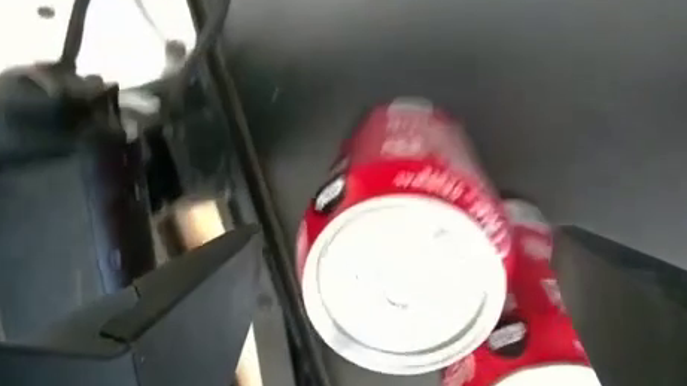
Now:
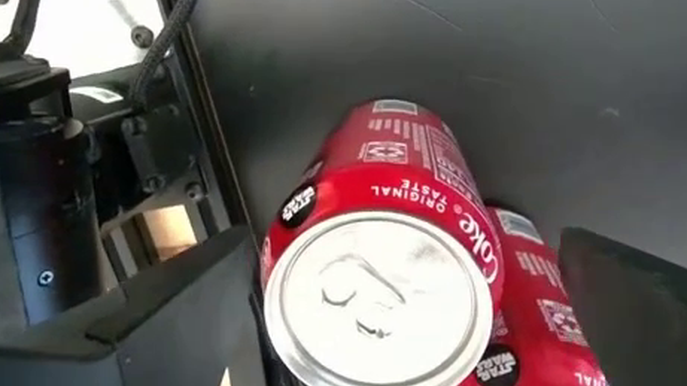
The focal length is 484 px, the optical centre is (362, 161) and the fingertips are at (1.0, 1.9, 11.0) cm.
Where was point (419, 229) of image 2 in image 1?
[437, 214]
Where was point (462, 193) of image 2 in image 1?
[476, 182]
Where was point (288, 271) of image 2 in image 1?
[323, 253]
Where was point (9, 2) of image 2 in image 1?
[55, 18]
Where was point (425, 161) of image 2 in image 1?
[441, 154]
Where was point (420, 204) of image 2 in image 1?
[438, 193]
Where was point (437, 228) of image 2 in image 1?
[453, 213]
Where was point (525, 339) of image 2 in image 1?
[532, 311]
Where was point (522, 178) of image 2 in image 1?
[528, 169]
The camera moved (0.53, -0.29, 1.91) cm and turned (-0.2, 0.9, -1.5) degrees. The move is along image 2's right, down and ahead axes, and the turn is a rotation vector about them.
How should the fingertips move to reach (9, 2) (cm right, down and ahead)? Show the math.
In image 1: (55, 18)
Lens distortion: small
Without the rotation = (55, 18) rotated by (0.2, -0.9, 1.5) degrees = (48, 7)
Disparity in x = 48 - 9 = 39 px
Pixels from centre = 48 - 362 = -314 px
Depth = (focal length · move right - pixels from centre · move ahead) / disparity = (484 · 0.53 - (-314) · 1.91) / 39 = (256.52 - (-599.74)) / 39 = 856.26 / 39 = 22.0 cm
Right of the camera ≈ -16.3 cm
Down from the camera ≈ -7.4 cm
Offset = (right, down, depth) - fingertips = (-16.3, -7.4, 22.0) - (1.0, 1.9, 11.0) = (-17.3, -9.3, 11.0) cm
Between the fingers? no
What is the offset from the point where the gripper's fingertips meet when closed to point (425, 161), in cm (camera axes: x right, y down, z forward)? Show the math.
In image 1: (441, 154)
Lens distortion: small
Without the rotation = (441, 154) rotated by (0.2, -0.9, 1.5) degrees = (433, 154)
Disparity in x = 433 - 425 = 8 px, too small to triangulate
Estimated depth ≈ 14.2 cm
Right of the camera = (x - centre x) · depth / focal length = (425 - 362) · 14.2 / 484 = 1.8 cm
Down from the camera = (y - centre y) · depth / focal length = (161 - 161) · 14.2 / 484 = 0.0 cm
Offset = (right, down, depth) - fingertips = (1.8, 0.0, 14.2) - (1.0, 1.9, 11.0) = (0.8, -1.9, 3.2) cm
Between the fingers? no
